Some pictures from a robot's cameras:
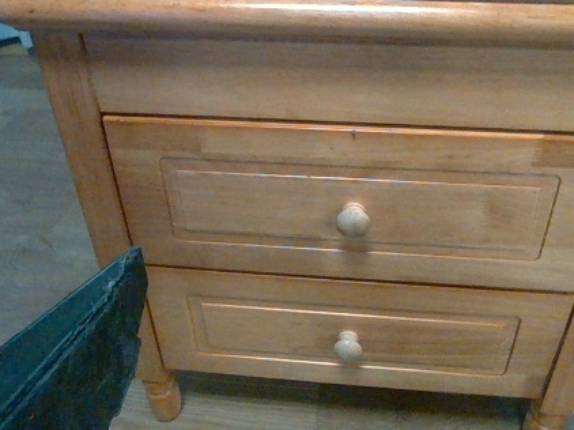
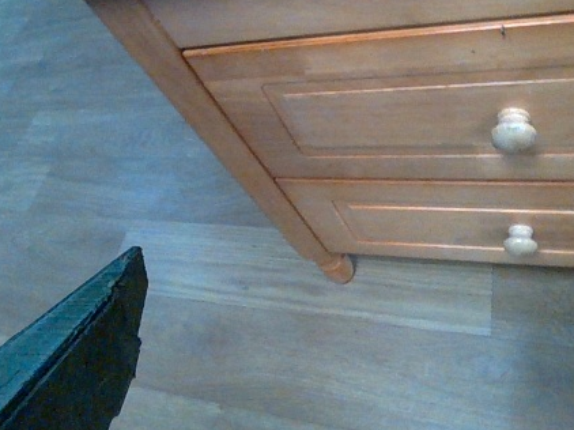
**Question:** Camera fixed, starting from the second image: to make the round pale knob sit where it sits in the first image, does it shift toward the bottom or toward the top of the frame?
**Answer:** Toward the bottom.

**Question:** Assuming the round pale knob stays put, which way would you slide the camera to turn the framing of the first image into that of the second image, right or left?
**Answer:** Left.

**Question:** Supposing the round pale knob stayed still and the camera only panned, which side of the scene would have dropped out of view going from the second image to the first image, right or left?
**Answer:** Left.

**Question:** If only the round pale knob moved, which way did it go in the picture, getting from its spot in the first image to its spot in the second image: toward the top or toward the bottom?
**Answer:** Toward the top.

